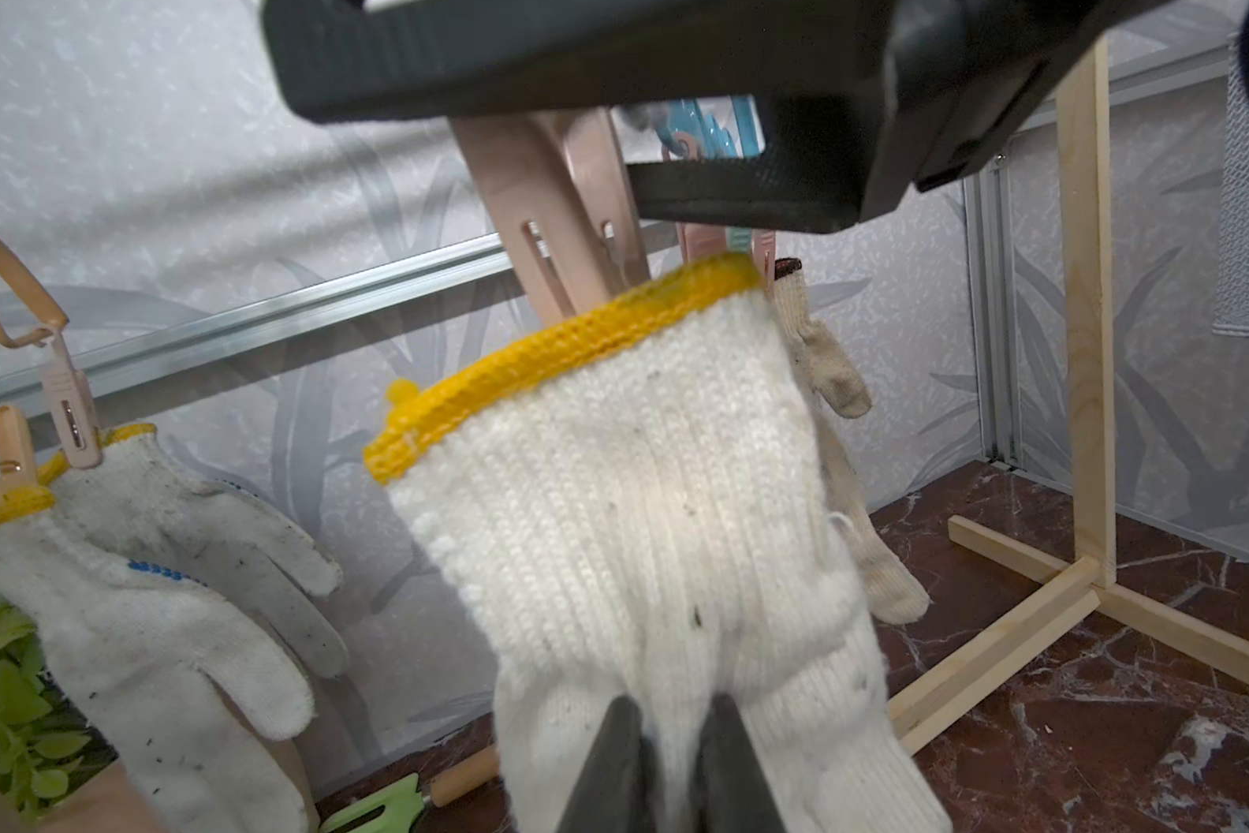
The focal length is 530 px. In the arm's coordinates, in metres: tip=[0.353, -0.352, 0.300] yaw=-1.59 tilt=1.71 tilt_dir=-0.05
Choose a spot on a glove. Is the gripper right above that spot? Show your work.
Glove: at (638, 524)
Spot straight below the gripper: (673, 722)
Error right in the image ≈ 0.002 m
Error up in the image ≈ 0.009 m
Image right, in the arm's axes = (cos(yaw), sin(yaw)) = (cos(-1.59), sin(-1.59)) = (-0.019, -1.000)
Image up, in the arm's axes = (-sin(yaw), cos(yaw)) = (1.000, -0.019)
Move = error right × image right + error up × image up = 0.002 × (-0.019, -1.000) + 0.009 × (1.000, -0.019) = (0.009, -0.002) m
Goal = tip + move = (0.353, -0.352) + (0.009, -0.002) = (0.362, -0.354) m
Distance to move = √(0.009² + (-0.002)²) = 0.009 m
Lined up (within 0.02 m)? 0.009 < 0.02, so yes
